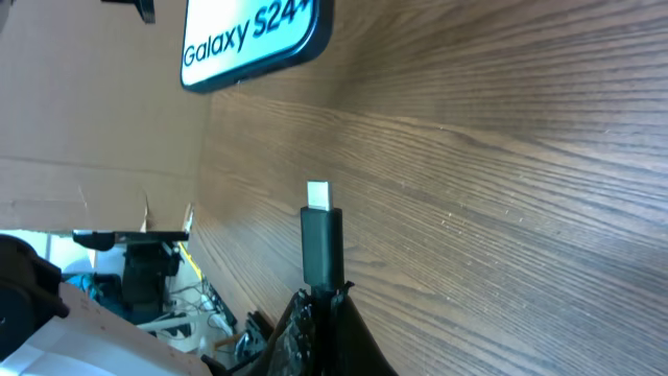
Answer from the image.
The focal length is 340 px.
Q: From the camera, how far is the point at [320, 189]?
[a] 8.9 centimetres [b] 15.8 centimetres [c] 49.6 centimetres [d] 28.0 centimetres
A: [a]
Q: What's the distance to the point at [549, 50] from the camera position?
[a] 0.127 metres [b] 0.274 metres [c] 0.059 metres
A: [b]
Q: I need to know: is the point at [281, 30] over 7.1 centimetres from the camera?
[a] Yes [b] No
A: [a]
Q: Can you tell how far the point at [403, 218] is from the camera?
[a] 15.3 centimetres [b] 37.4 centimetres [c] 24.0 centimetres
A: [b]
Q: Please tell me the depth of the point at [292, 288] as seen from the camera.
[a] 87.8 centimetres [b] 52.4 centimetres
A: [b]
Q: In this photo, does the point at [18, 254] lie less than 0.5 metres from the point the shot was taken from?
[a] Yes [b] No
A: [a]
